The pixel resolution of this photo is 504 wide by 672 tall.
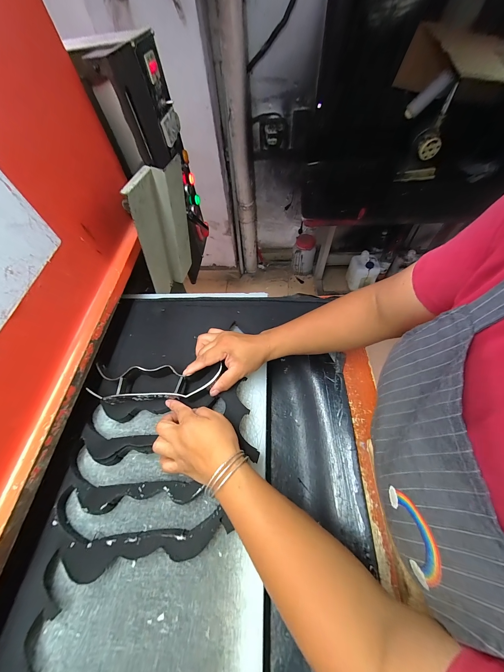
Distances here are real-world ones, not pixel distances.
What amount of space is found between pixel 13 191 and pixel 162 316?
0.264 meters

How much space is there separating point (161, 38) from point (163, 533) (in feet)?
4.755

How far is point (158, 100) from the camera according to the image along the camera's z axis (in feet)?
1.739

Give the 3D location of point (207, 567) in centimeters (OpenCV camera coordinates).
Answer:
(-5.6, 29.1, 30.3)

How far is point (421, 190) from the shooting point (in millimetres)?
1209

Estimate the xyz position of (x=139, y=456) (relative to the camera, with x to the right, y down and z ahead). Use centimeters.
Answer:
(-17.6, 18.8, 37.7)

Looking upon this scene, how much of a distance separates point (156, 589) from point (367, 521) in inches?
10.97

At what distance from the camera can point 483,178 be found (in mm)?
1143

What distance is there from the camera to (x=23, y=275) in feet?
1.005

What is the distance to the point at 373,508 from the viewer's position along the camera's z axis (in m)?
0.339

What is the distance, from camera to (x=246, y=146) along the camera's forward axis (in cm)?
131.1

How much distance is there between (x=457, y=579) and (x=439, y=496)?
4.6 centimetres

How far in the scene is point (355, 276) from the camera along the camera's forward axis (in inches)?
66.26

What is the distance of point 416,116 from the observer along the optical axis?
1.020 m

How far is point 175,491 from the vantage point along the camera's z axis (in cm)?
32.6

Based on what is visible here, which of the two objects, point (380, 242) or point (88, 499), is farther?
point (380, 242)

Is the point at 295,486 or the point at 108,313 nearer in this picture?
the point at 295,486

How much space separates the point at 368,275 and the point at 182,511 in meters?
1.735

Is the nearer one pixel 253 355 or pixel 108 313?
pixel 253 355

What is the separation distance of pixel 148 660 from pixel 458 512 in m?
0.364

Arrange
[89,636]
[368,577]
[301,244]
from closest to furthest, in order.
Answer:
[368,577] < [89,636] < [301,244]

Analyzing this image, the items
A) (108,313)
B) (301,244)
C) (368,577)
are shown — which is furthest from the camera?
(301,244)

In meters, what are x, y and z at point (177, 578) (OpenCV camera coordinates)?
(-0.093, 0.302, 0.299)
